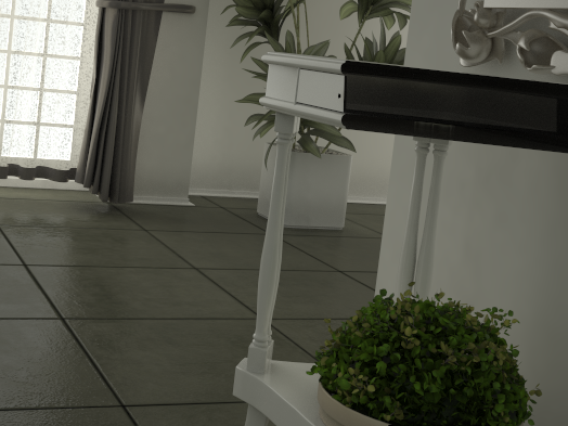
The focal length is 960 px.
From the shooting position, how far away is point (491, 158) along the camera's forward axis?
201cm

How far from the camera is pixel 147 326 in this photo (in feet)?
8.86

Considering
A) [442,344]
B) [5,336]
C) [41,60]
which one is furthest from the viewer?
[41,60]

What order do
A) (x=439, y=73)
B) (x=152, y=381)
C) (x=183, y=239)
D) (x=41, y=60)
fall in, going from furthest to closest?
(x=41, y=60) → (x=183, y=239) → (x=152, y=381) → (x=439, y=73)

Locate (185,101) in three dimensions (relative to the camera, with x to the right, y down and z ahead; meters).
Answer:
(-0.48, -0.54, 4.62)

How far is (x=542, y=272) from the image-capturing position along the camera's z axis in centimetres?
187

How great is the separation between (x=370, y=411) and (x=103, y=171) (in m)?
2.83

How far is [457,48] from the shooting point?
6.49 feet

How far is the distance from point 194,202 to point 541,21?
10.2 ft

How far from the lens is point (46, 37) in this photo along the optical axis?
13.6ft

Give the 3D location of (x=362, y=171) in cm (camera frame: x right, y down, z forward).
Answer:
(44, -24, 548)

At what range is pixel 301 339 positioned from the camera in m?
2.78

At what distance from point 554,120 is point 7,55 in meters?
3.17

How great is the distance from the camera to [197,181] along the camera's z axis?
5.06m

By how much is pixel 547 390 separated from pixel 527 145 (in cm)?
52

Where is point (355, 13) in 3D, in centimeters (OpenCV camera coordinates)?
(39, -110, 526)

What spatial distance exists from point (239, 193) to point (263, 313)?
339 cm

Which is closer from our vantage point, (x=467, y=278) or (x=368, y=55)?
(x=467, y=278)

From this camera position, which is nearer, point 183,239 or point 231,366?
point 231,366

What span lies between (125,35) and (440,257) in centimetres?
241

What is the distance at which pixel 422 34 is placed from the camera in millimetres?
2242

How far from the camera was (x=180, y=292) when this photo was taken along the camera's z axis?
122 inches
